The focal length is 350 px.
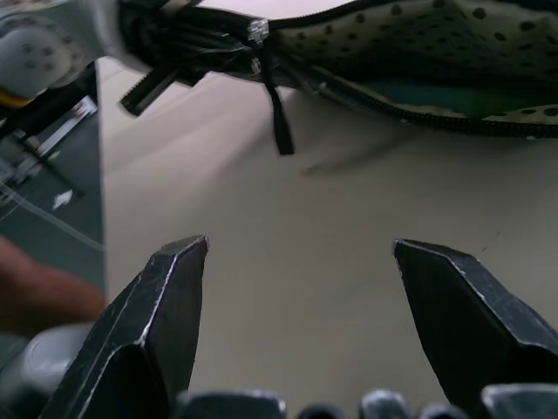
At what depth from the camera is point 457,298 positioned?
0.232ft

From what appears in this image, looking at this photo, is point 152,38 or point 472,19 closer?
point 472,19

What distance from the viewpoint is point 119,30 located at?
0.716ft

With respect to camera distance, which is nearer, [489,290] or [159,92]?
[489,290]

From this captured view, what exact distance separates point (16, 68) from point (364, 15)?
24.8 cm

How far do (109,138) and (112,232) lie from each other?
0.15 meters

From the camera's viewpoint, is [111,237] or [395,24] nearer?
[395,24]

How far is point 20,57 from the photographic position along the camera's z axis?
0.25 meters

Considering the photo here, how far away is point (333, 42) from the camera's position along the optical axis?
18.0 cm

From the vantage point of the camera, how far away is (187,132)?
31.5 centimetres

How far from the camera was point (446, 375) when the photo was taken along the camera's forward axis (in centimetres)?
7.5

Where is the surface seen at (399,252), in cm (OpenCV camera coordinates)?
(3.8, 1.3, 10.4)

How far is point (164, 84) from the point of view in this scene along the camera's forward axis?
22.3cm

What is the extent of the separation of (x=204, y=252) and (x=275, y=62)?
0.450ft

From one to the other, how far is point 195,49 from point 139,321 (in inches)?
7.78

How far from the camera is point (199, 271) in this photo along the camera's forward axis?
3.58 inches

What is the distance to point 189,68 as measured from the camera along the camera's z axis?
0.23 meters

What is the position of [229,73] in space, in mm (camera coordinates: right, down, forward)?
(-30, -92, 233)

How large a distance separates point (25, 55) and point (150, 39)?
4.15 inches

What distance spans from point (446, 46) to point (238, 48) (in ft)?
0.37

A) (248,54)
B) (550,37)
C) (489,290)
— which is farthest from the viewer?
(248,54)

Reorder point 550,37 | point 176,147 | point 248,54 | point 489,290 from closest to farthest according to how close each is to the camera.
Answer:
point 489,290 → point 550,37 → point 248,54 → point 176,147

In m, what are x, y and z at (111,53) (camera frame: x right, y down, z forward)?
(-0.114, -0.109, 0.238)
